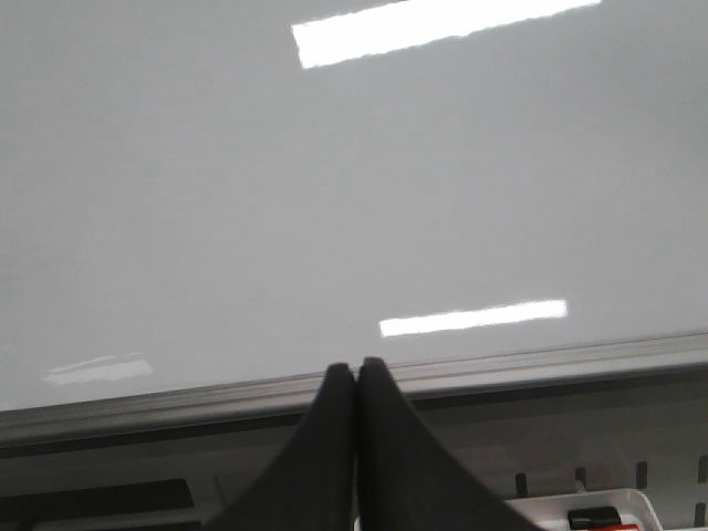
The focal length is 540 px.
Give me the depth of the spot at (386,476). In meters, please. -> 0.073
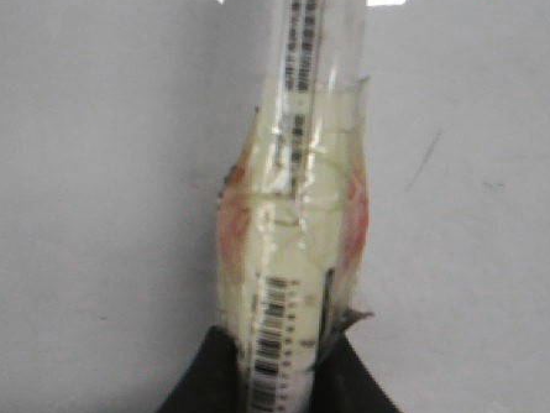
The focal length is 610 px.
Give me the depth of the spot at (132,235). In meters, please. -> 0.145
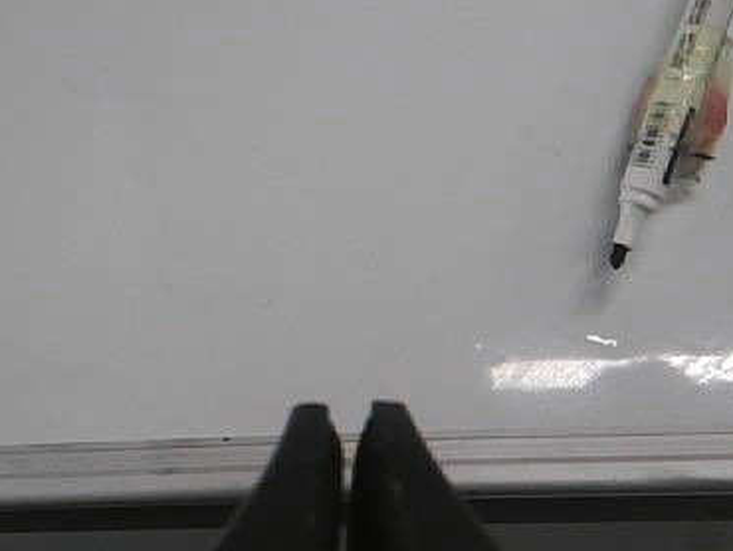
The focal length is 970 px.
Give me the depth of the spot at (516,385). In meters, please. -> 0.329
